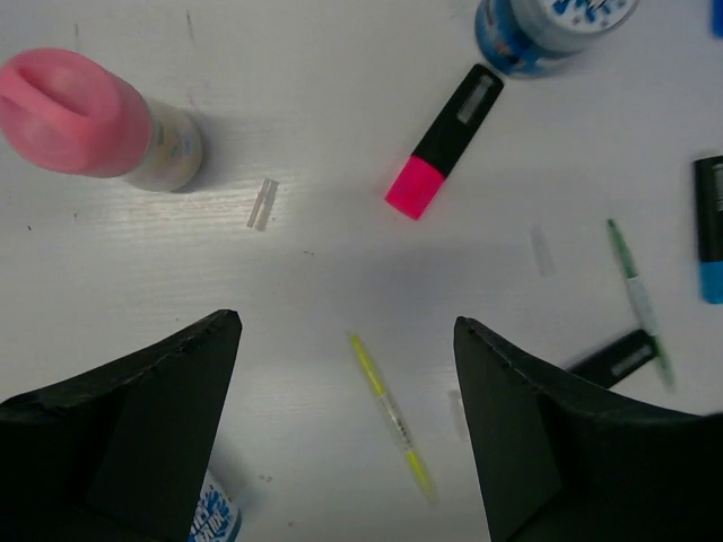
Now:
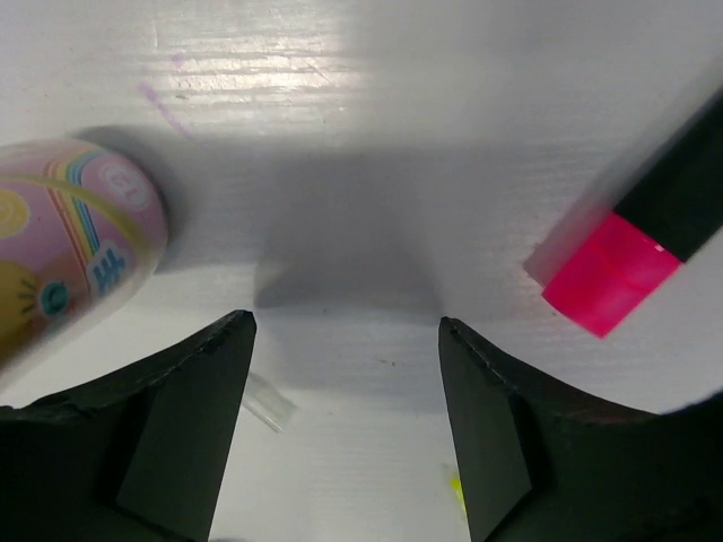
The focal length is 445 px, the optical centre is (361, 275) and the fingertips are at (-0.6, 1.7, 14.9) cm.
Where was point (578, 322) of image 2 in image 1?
[403, 209]
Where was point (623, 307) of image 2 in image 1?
[423, 200]
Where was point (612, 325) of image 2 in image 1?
[421, 212]
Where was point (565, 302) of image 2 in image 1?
[395, 199]
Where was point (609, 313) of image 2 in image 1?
[418, 205]
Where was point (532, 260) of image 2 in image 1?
[377, 187]
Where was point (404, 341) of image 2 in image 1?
[318, 237]
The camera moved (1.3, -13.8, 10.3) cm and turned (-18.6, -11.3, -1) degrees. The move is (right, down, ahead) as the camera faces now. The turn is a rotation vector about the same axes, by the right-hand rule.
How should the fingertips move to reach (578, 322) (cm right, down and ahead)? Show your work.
Same point in image 1: (403, 209)
Lens distortion: small
With the camera's turn undone = (403, 209) rotated by (18.6, 11.3, 1) degrees = (508, 43)
Parallax in y = 43 − 322 = -279 px
Pixels from centre = 43 − 275 = -232 px
Depth = (focal length × move down − pixels from centre × move ahead) ÷ parallax = (445 × (-13.8) − (-232) × 10.3) ÷ (-279) = (-6141 − (-2389.6)) ÷ (-279) = -3751.4 ÷ (-279) = 13.4 cm
Right of the camera = (x − centre x) × depth ÷ focal length = (578 − 361) × 13.4 ÷ 445 = 6.5 cm
Down from the camera = (y − centre y) × depth ÷ focal length = (322 − 275) × 13.4 ÷ 445 = 1.4 cm
Offset = (right, down, depth) − fingertips = (6.5, 1.4, 13.4) − (-0.6, 1.7, 14.9) = (7.1, -0.3, -1.5) cm
Between the fingers? no
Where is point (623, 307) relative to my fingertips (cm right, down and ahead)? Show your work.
Same point in image 1: (423, 200)
Lens distortion: small
With the camera's turn undone = (423, 200) rotated by (18.6, 11.3, 1) degrees = (534, 30)
Parallax in y = 30 − 307 = -277 px
Pixels from centre = 30 − 275 = -245 px
Depth = (focal length × move down − pixels from centre × move ahead) ÷ parallax = (445 × (-13.8) − (-245) × 10.3) ÷ (-277) = (-6141 − (-2523.5)) ÷ (-277) = -3617.5 ÷ (-277) = 13.1 cm
Right of the camera = (x − centre x) × depth ÷ focal length = (623 − 361) × 13.1 ÷ 445 = 7.7 cm
Down from the camera = (y − centre y) × depth ÷ focal length = (307 − 275) × 13.1 ÷ 445 = 0.9 cm
Offset = (right, down, depth) − fingertips = (7.7, 0.9, 13.1) − (-0.6, 1.7, 14.9) = (8.3, -0.8, -1.8) cm
Between the fingers? no
